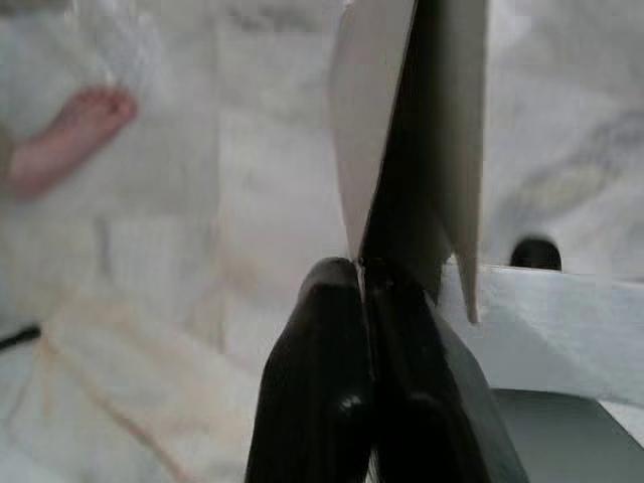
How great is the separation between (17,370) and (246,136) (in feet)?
2.17

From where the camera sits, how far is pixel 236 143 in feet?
2.13

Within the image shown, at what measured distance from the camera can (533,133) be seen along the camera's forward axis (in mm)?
588

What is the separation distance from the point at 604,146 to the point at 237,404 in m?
0.69

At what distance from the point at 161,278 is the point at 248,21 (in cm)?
43.5

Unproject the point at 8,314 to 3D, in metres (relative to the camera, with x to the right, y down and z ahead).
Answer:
(-0.634, 0.146, 0.816)

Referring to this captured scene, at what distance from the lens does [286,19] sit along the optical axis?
0.63 meters

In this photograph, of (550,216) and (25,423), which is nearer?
(550,216)

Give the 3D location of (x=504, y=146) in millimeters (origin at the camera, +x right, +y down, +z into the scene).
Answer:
(257, -137, 591)

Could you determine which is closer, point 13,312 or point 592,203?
point 592,203

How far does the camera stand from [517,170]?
590 millimetres

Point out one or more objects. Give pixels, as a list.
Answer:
- white folded paper card [401, 130]

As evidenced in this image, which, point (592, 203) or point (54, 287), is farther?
point (54, 287)

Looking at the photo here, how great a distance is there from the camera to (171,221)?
2.205ft

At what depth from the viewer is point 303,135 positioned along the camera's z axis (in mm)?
633

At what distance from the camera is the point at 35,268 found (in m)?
0.80

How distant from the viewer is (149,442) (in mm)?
725

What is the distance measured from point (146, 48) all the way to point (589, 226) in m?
0.73
